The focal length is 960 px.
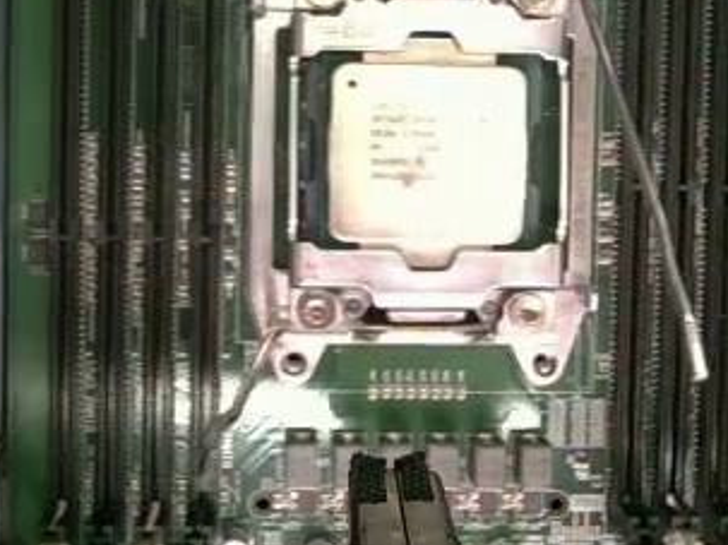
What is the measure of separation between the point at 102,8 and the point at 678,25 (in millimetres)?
128

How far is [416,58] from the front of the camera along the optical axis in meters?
0.205

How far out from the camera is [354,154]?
20.4 centimetres

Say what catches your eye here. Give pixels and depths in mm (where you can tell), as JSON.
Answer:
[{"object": "lever wire", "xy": [649, 186]}, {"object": "cpu", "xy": [414, 150], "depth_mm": 205}]

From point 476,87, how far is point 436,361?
0.063 metres

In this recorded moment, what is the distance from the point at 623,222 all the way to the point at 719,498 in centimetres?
6.7

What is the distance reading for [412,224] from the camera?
208mm

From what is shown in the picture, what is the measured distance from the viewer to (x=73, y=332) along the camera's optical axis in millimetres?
211

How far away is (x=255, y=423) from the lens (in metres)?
0.219

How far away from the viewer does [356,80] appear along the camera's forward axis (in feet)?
0.664

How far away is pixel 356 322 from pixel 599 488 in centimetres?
6.9

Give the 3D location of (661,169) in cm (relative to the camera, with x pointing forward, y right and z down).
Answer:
(21.6, 6.8, -2.4)

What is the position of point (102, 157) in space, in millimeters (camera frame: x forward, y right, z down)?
(206, -57, -25)

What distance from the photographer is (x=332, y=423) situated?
22.0cm

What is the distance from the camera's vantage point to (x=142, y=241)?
0.210 m
